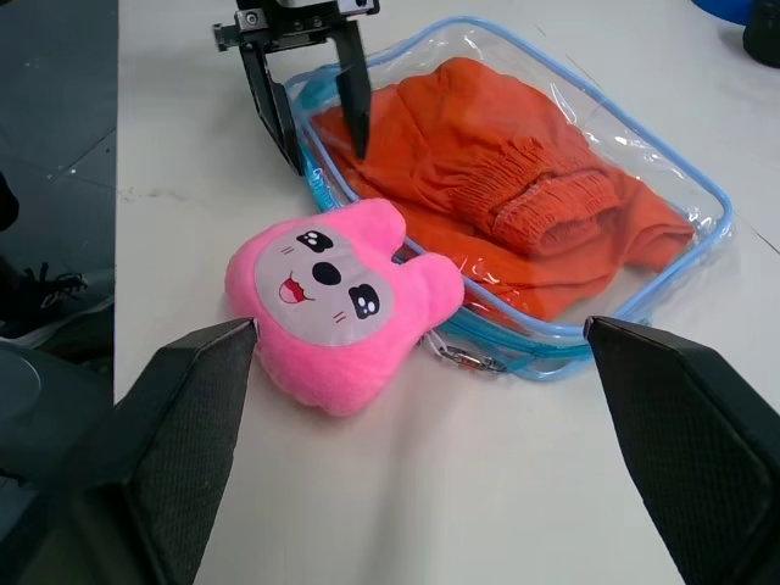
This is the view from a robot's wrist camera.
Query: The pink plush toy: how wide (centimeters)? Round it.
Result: ~9 cm.
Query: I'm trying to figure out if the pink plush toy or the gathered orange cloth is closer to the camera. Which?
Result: The pink plush toy.
